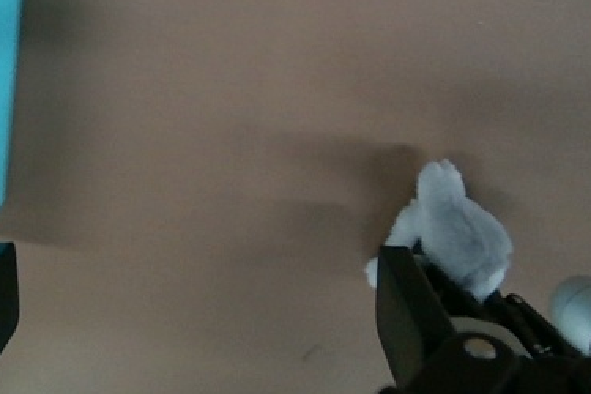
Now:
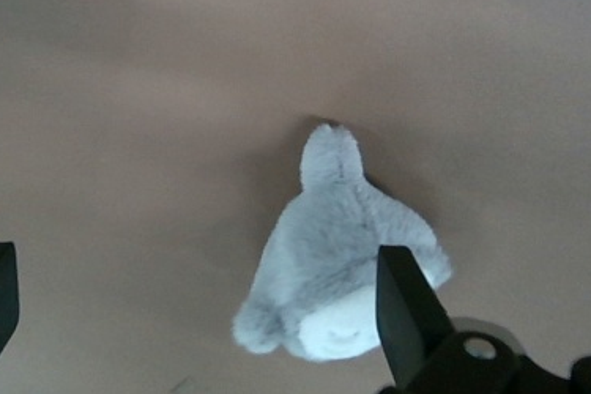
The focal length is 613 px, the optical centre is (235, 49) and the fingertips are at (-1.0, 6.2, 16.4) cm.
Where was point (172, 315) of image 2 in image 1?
[303, 296]
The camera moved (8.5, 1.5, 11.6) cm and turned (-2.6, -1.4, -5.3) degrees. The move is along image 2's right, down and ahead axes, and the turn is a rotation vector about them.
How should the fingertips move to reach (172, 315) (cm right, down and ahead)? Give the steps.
Match in image 1: (303, 296)
Lens distortion: small
Without the rotation = (303, 296) rotated by (2.6, 1.4, 5.3) degrees = (295, 271)
Shift in x = 295 - 172 = 123 px
Pixels from centre = 295 - 235 = 60 px
Depth = (focal length * move right - pixels from centre * move ahead) / shift = (613 * 8.5 - 60 * 11.6) / 123 = (5210.5 - 696) / 123 = 4514.5 / 123 = 36.7 cm
Right of the camera: about -3.8 cm
Down from the camera: about 16.1 cm
From the fingertips = (right, down, depth) - fingertips = (-3.8, 16.1, 36.7) - (-1.0, 6.2, 16.4) = (-2.8, 9.9, 20.3) cm
Between the fingers? no
